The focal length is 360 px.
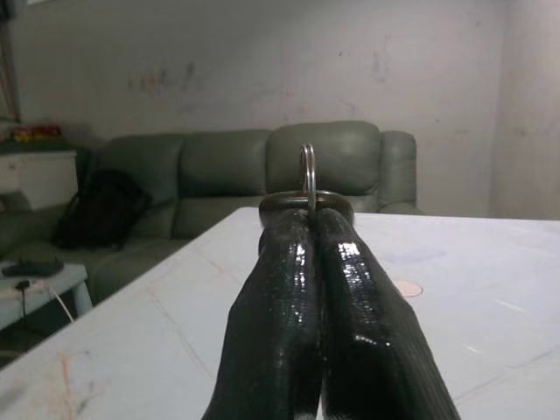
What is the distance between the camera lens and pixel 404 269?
1.752ft

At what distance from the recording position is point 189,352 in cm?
36.1

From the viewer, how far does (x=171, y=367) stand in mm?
339

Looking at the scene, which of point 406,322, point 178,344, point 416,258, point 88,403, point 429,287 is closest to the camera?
point 406,322

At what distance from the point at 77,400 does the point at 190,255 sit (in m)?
0.33

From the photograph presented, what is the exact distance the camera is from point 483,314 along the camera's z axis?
40.9cm

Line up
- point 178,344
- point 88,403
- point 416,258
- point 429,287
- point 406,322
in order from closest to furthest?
point 406,322, point 88,403, point 178,344, point 429,287, point 416,258

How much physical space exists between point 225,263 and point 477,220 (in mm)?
621

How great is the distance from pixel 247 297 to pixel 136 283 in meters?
0.51

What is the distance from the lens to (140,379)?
0.33 m

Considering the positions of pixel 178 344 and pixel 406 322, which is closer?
pixel 406 322

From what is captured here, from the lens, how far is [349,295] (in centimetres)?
6.4

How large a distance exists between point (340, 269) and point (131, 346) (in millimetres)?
371

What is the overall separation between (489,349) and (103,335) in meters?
0.41

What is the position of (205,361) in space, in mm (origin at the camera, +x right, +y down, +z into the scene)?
(-72, 149, 345)

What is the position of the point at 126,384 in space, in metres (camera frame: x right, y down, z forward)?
(-0.137, 0.159, 0.320)

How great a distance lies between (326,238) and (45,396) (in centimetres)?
35.0

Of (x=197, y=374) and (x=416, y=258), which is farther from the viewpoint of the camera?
(x=416, y=258)

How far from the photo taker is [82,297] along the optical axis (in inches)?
51.23

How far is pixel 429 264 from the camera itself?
1.803 feet

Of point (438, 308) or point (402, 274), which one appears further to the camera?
point (402, 274)

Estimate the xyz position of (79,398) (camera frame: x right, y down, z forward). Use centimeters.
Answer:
(-17.1, 16.3, 30.5)

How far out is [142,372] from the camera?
0.34m
